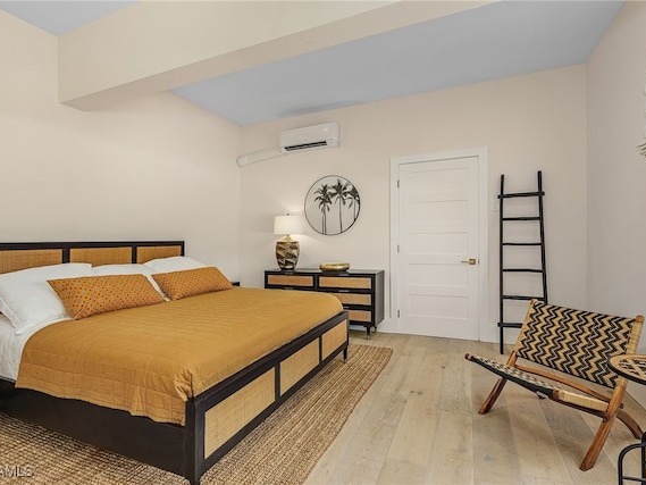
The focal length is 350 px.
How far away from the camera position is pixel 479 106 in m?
3.91

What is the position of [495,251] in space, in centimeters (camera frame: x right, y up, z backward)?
(186, -10, -384)

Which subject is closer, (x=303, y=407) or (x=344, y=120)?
(x=303, y=407)

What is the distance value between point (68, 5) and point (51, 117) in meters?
0.84

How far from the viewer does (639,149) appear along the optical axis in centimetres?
224

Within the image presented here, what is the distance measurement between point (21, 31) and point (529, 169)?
4.64m

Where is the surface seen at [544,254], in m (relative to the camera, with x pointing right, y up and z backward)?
(2.22, -0.13, -3.59)

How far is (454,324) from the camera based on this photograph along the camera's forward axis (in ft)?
13.2

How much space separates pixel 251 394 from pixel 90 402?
0.74m

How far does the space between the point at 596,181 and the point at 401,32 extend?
86.4 inches

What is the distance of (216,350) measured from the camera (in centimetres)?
165

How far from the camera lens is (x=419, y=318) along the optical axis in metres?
4.19

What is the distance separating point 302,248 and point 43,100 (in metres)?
3.04

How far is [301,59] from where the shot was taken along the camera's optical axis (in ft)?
10.8

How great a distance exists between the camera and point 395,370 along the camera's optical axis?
9.91 feet

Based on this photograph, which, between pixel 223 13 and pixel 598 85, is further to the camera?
pixel 598 85

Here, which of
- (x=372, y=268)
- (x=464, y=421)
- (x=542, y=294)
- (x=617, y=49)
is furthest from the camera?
(x=372, y=268)

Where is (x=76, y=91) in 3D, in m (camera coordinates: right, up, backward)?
(-1.98, 1.21, -2.81)

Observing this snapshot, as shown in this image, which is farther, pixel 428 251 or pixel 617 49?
pixel 428 251

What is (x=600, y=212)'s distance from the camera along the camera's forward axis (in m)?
3.15

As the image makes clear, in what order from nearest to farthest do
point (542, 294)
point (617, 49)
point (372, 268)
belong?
point (617, 49), point (542, 294), point (372, 268)

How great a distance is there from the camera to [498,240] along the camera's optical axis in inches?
150

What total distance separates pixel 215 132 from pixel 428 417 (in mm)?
4079
